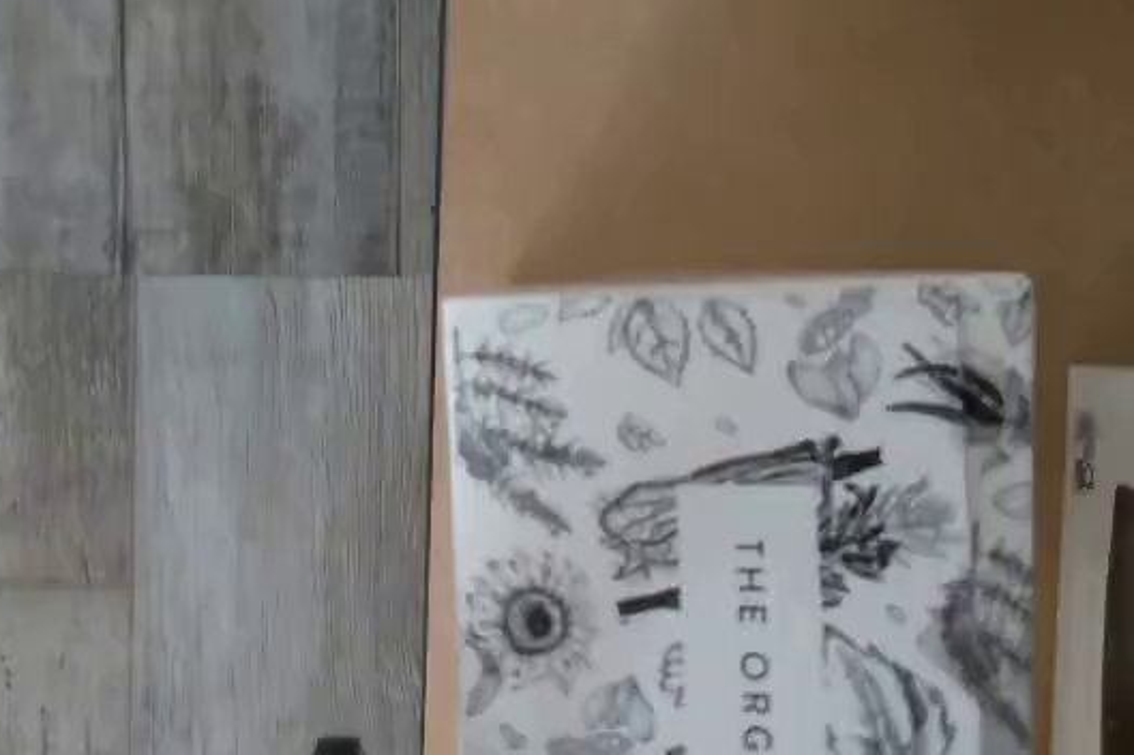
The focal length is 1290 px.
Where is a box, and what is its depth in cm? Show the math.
Position in the image: (738, 522)
Edges: (455, 514), (1030, 514)
Size in pixels = 1030 - 455 = 575 px
Physical size ~ 6.1 cm
Depth = focal length * physical size / size in pixels = 1290 * 6.1 / 575 = 13.7 cm
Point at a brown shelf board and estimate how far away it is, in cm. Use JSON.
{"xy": [684, 91], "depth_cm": 32.2}
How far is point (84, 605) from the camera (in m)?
0.401
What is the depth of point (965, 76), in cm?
31.9
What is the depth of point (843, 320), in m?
0.138
